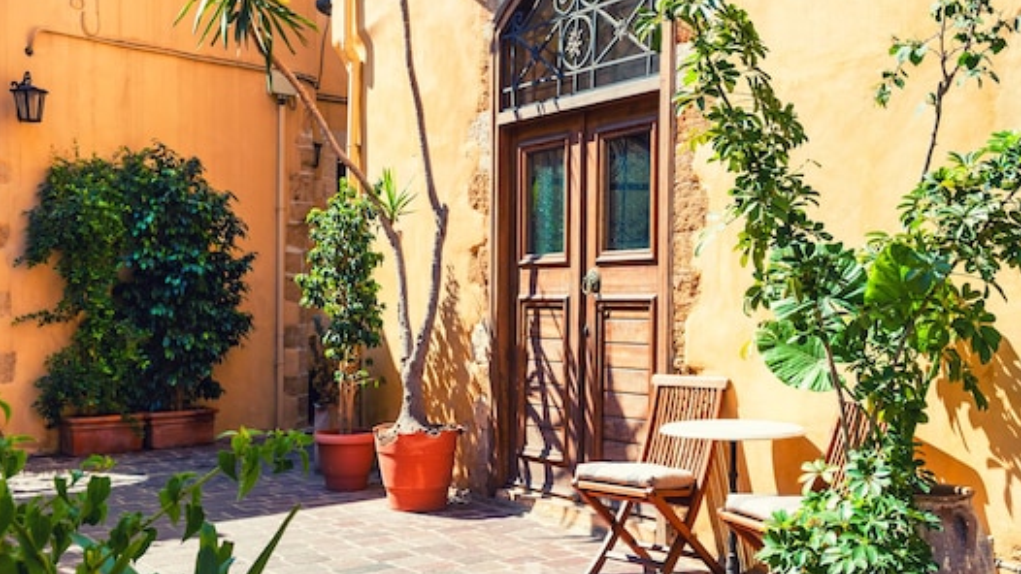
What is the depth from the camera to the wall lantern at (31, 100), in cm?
838.3
